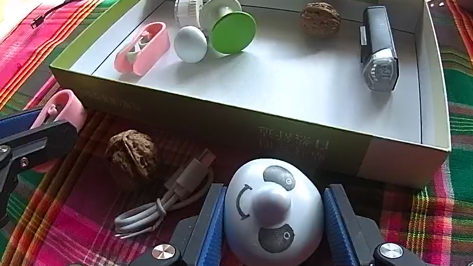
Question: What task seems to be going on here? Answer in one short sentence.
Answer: Small assorted items seem to be being sorted into or out of a shallow box.

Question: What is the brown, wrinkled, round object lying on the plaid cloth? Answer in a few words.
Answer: A walnut

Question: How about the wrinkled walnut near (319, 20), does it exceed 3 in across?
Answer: no

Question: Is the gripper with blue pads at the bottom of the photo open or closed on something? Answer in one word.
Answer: Closed

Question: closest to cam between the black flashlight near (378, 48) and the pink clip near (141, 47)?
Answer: black flashlight

